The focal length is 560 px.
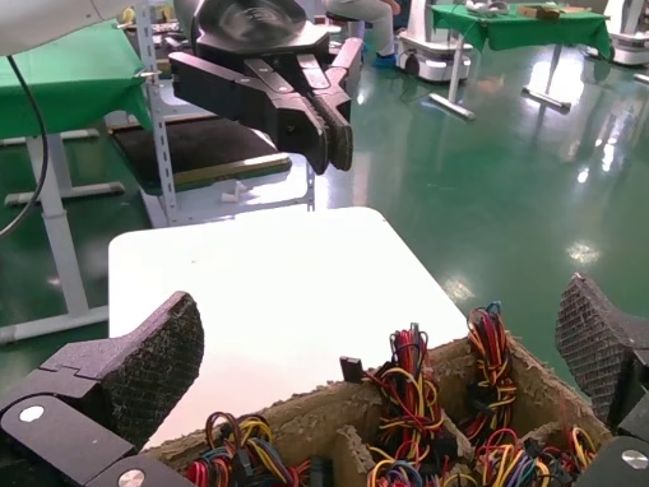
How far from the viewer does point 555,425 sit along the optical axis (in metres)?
0.438

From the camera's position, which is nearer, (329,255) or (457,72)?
(329,255)

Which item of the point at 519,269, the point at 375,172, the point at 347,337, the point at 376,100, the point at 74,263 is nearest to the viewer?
the point at 347,337

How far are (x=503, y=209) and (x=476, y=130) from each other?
3.093 feet

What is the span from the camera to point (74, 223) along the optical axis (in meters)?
2.235

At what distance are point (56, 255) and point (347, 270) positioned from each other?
97.1 centimetres

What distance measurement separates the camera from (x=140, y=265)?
3.247ft

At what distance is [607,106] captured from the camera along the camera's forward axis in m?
3.625

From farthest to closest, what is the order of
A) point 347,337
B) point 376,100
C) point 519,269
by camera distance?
point 376,100
point 519,269
point 347,337

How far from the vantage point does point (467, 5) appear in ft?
10.708

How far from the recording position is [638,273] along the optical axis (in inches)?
82.99

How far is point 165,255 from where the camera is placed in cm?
101.6

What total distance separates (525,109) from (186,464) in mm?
3642

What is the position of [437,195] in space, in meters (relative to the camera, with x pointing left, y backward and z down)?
(-0.538, -2.634, -0.226)

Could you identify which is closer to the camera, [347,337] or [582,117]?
[347,337]

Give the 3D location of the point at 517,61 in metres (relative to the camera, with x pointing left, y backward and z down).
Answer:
(-1.553, -4.463, -1.465)

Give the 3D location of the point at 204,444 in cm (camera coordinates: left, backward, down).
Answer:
(8.1, -37.6, 13.6)

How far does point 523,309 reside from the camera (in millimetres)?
1941

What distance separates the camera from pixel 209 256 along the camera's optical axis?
3.313 ft

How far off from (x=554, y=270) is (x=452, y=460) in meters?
1.883

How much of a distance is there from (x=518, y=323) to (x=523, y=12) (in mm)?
2102

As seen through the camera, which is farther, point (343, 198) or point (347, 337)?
point (343, 198)

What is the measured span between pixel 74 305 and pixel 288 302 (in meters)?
0.990
